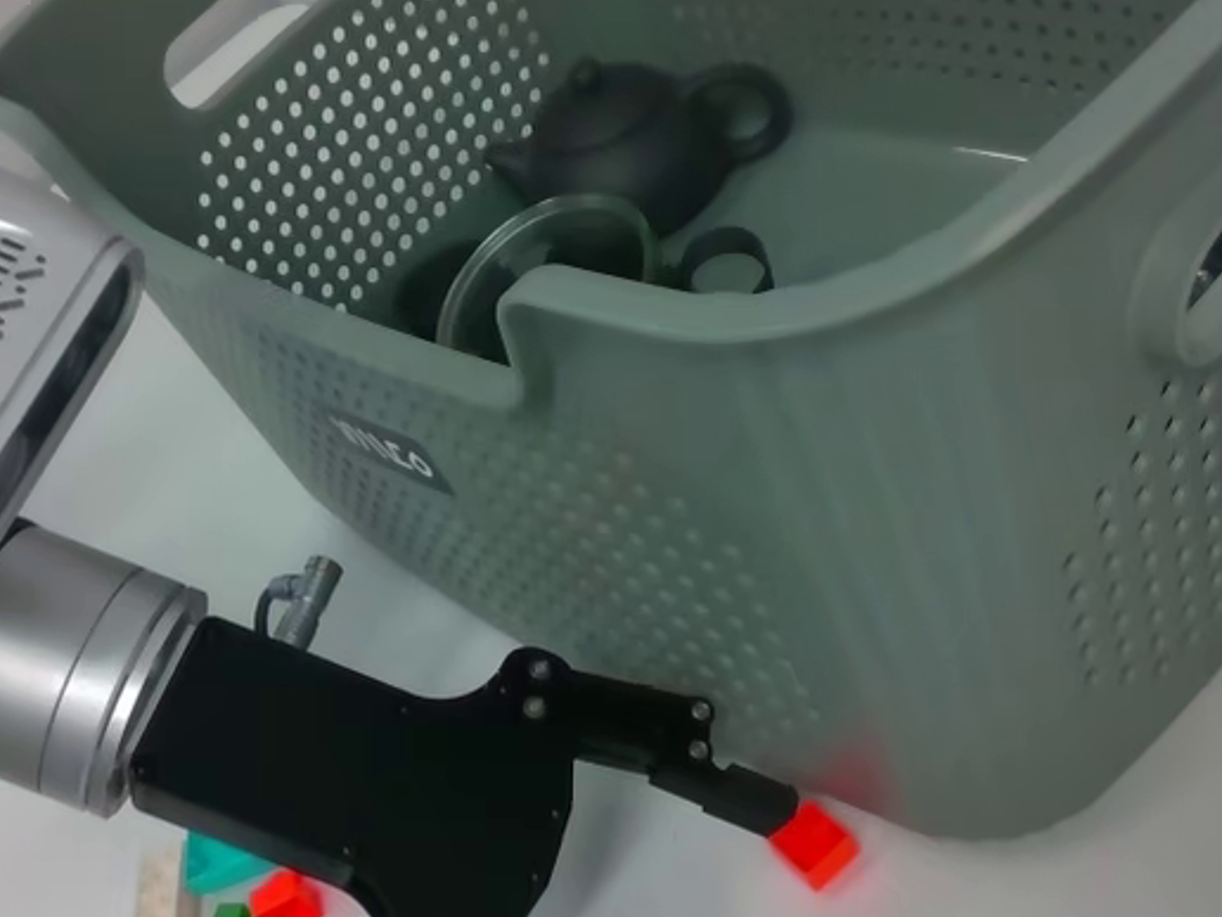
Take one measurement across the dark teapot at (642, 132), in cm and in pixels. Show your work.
Real size ≈ 7.5 cm
Edge pixels: (578, 63), (709, 203)
Apparent size = √((709 − 578)² + (203 − 63)²) = 192 px
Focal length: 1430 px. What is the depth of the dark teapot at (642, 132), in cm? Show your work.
Distance = focal length × real size ÷ apparent size = 1430 × 7.5 ÷ 192 = 55.9 cm
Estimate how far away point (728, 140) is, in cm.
57.4
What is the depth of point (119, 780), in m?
0.295
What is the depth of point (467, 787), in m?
0.302
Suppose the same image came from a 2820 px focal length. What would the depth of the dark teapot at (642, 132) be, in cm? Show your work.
Distance = focal length × real size ÷ apparent size = 2820 × 7.5 ÷ 192 = 110.2 cm
